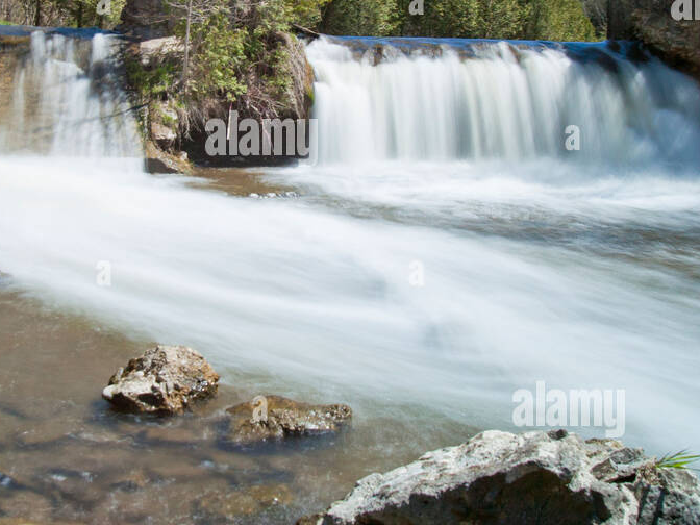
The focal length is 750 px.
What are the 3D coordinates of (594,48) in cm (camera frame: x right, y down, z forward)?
(595, -531, 1894)

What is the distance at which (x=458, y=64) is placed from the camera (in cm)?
1711

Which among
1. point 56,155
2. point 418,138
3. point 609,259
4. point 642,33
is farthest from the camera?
point 642,33

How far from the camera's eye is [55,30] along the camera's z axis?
1445 cm

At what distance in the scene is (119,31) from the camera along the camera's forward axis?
14964mm

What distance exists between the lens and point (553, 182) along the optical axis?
15.8 meters

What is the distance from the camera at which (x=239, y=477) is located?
3845mm

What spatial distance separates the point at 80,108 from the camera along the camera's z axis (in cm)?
1283

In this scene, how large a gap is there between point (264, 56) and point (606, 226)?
7.15 metres

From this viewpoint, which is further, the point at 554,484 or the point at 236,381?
the point at 236,381

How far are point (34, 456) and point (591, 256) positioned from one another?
24.3 ft

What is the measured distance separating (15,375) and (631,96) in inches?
648

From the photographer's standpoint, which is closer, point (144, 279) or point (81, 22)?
point (144, 279)

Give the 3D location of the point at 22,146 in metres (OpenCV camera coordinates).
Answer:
(-5.47, -1.92, 11.93)

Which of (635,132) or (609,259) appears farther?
(635,132)

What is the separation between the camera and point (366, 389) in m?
5.22

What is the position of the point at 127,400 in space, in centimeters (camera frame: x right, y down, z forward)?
(-131, 81, 441)

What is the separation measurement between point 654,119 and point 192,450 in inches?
646

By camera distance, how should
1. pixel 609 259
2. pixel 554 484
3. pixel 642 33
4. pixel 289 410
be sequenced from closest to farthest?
pixel 554 484
pixel 289 410
pixel 609 259
pixel 642 33

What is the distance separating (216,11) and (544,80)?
7.95 m

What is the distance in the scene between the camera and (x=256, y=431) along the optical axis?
4.32 metres

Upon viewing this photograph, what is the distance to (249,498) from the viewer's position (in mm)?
3677

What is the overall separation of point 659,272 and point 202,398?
6259 mm
